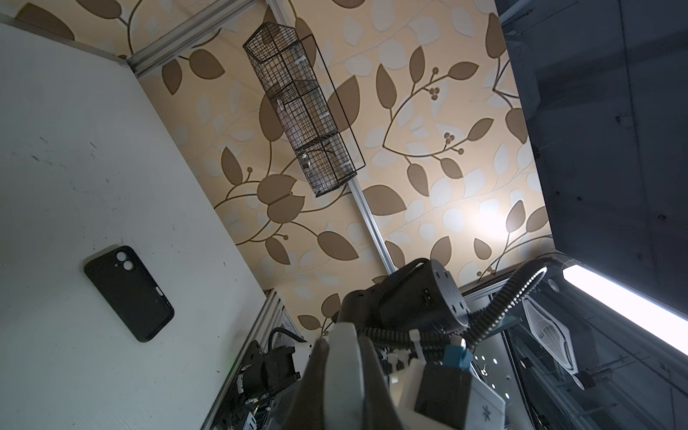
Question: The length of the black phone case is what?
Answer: Roughly 15.2 cm

